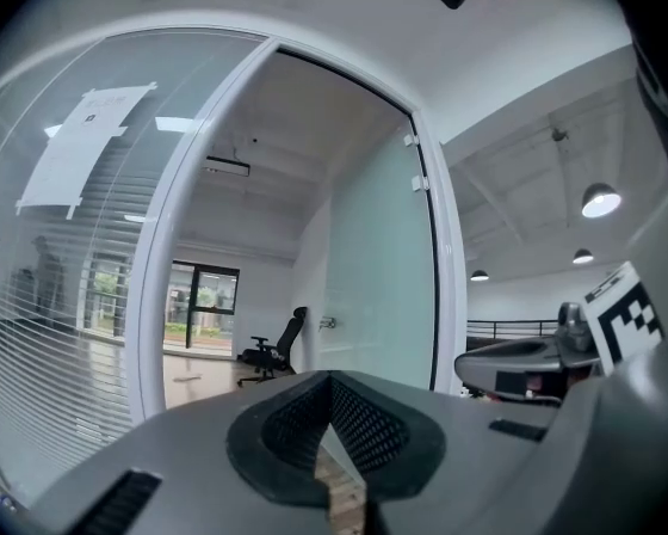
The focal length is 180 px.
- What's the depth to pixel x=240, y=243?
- approximately 3.15m
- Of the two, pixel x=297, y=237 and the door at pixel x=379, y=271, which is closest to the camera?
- the door at pixel x=379, y=271
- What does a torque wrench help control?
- It helps control how tightly a bolt or nut is fastened.
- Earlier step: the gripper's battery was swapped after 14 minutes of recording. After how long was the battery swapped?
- 14 minutes
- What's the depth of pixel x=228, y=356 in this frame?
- approximately 2.86m
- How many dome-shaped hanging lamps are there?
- Three lamps
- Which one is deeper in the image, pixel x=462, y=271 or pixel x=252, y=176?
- pixel x=252, y=176
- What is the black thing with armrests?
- It is an office chair.
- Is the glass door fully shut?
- No, the glass door is open.
